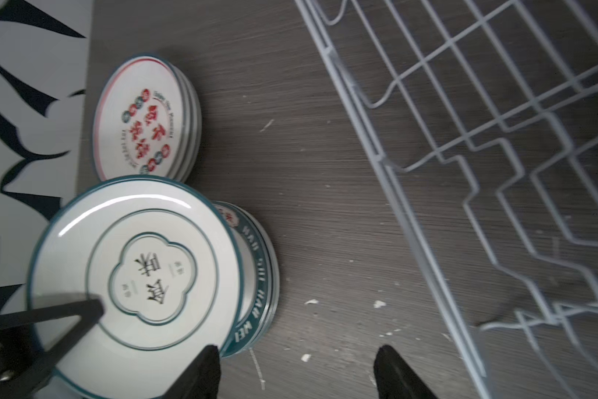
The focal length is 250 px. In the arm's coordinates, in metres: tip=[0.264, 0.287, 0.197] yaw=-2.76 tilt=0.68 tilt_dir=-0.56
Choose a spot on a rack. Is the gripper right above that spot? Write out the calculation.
Rack: pixel (590, 86)
Going straight down, the gripper lands at: (378, 280)
Gap right in the image ≈ 0.166 m
Gap up in the image ≈ 0.156 m
Image right, in the arm's axes = (cos(yaw), sin(yaw)) = (cos(-2.76), sin(-2.76)) = (-0.928, -0.372)
Image up, in the arm's axes = (-sin(yaw), cos(yaw)) = (0.372, -0.928)
Move = gap right × image right + gap up × image up = 0.166 × (-0.928, -0.372) + 0.156 × (0.372, -0.928) = (-0.096, -0.207) m
Target = tip + move = (0.264, 0.287) + (-0.096, -0.207) = (0.168, 0.080) m
Distance to move = √((-0.096)² + (-0.207)²) = 0.228 m
Lined up (within 0.02 m)? 0.228 ≥ 0.02, so no
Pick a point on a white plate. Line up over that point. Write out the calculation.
White plate: pixel (139, 244)
Going straight down, the gripper lands at: (378, 280)
Gap right in the image ≈ -0.192 m
Gap up in the image ≈ 0.034 m
Image right, in the arm's axes = (cos(yaw), sin(yaw)) = (cos(-2.76), sin(-2.76)) = (-0.928, -0.372)
Image up, in the arm's axes = (-sin(yaw), cos(yaw)) = (0.372, -0.928)
Move = gap right × image right + gap up × image up = -0.192 × (-0.928, -0.372) + 0.034 × (0.372, -0.928) = (0.191, 0.040) m
Target = tip + move = (0.264, 0.287) + (0.191, 0.040) = (0.455, 0.327) m
Distance to move = √(0.191² + 0.040²) = 0.195 m
Lined up before the move (within 0.02 m)? 0.195 ≥ 0.02, so no
